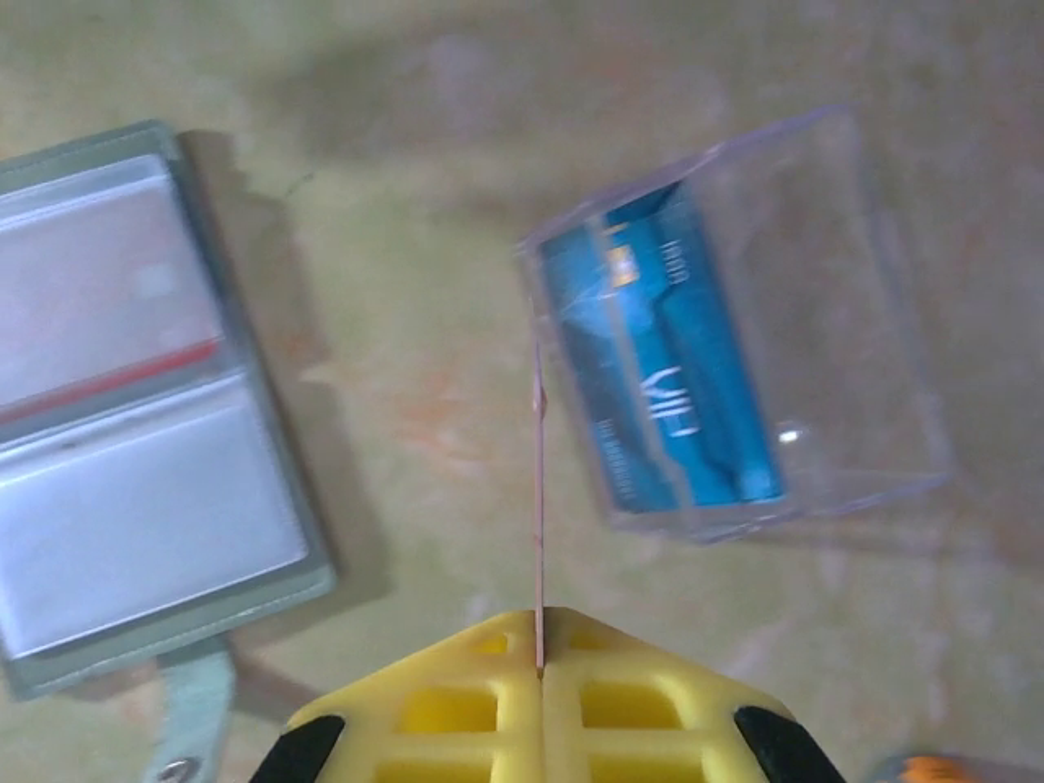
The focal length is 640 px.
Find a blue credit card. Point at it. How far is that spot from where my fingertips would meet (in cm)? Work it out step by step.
Where the fingertips would meet: at (538, 641), depth ≈ 9.3 cm
Blue credit card: at (632, 289), depth ≈ 18.7 cm
Ahead = object depth - fingertip depth = 18.7 - 9.3 = 9.4 cm
Right of the fingertips ≈ 2.9 cm
Down from the fingertips ≈ -6.7 cm
Total distance = sqrt(ahead^2 + right^2 + down^2) = sqrt(9.4^2 + 2.9^2 + (-6.7)^2) = 11.9 cm
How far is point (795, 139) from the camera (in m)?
0.22
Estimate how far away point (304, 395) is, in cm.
20.9
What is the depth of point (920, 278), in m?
0.23
